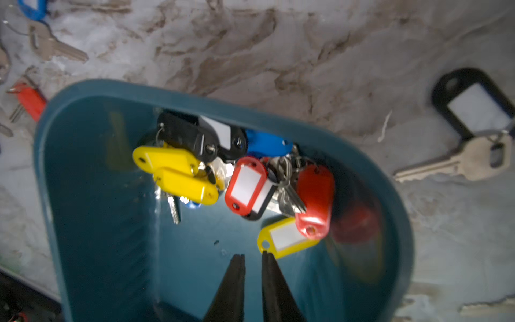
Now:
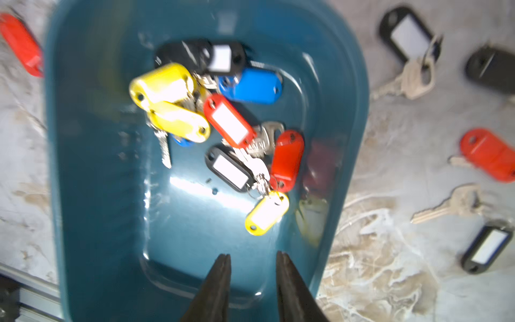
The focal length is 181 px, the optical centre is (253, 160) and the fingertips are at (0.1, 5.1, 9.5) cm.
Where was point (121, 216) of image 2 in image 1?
[131, 273]
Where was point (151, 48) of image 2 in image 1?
[157, 110]
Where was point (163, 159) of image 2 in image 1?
[172, 217]
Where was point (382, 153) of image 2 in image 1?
[424, 238]
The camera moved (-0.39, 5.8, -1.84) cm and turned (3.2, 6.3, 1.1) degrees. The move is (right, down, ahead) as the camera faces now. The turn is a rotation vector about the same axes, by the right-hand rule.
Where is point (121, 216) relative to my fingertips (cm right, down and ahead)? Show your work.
In image 1: (131, 273)
Lens distortion: small
Without the rotation = (131, 273) rotated by (-3.2, -6.3, -1.1) degrees = (96, 301)
Parallax in y = 301 - 216 = 85 px
Pixels from centre = 301 - 160 = 141 px
Depth = (focal length * move down - pixels from centre * move ahead) / parallax = (181 * 5.8 - 141 * (-1.84)) / 85 = (1049.8 - (-259.44)) / 85 = 1309.24 / 85 = 15.4 cm
Right of the camera: about -11.3 cm
Down from the camera: about 4.5 cm
From the fingertips = (right, down, depth) - fingertips = (-11.3, 4.5, 15.4) - (0.1, 5.1, 9.5) = (-11.4, -0.6, 5.9) cm
Would the fingertips close on that exact spot? no
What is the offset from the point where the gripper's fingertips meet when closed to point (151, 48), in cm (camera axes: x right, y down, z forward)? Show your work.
In image 1: (157, 110)
Lens distortion: small
Without the rotation = (157, 110) rotated by (-3.2, -6.3, -1.1) degrees = (130, 120)
Parallax in y = 120 - 48 = 72 px
Pixels from centre = 120 - 160 = -40 px
Depth = (focal length * move down - pixels from centre * move ahead) / parallax = (181 * 5.8 - (-40) * (-1.84)) / 72 = (1049.8 - 73.6) / 72 = 976.2 / 72 = 13.6 cm
Right of the camera: about -7.7 cm
Down from the camera: about -7.9 cm
From the fingertips = (right, down, depth) - fingertips = (-7.7, -7.9, 13.6) - (0.1, 5.1, 9.5) = (-7.8, -13.0, 4.1) cm
Would the fingertips close on that exact spot? no
